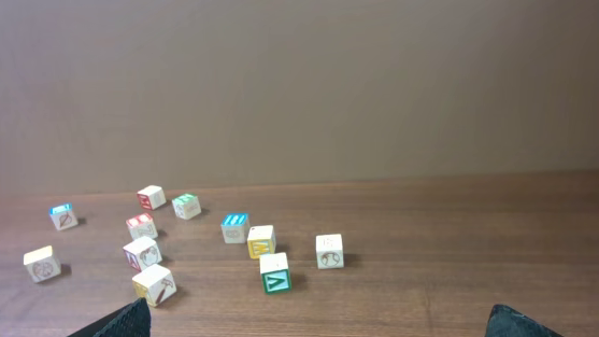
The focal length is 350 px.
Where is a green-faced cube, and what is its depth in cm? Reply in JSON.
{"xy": [274, 272], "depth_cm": 36.9}
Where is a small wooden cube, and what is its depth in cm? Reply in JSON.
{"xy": [153, 281], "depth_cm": 36.8}
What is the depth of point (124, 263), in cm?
45.7
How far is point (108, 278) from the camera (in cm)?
42.8
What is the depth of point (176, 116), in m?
0.605
